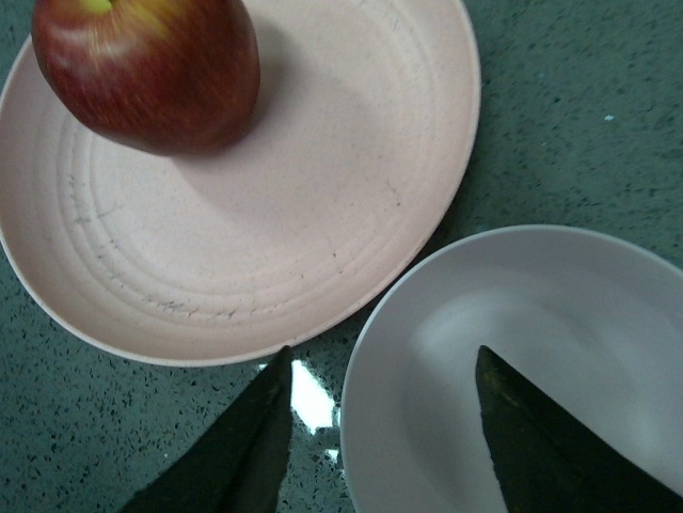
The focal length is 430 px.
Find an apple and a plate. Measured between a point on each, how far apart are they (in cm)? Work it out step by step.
Apple: pixel (160, 75), depth ≈ 14.4 cm
Plate: pixel (574, 305), depth ≈ 15.4 cm
Difference in the image plane ≈ 16.7 cm
Depth difference = 15.4 − 14.4 = 1.0 cm
Straight-line distance = √(difference in the image plane² + depth difference²) = √(16.7² + 1.0²) = 16.7 cm
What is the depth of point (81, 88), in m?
0.144
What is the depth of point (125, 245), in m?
0.205
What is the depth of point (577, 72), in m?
0.189
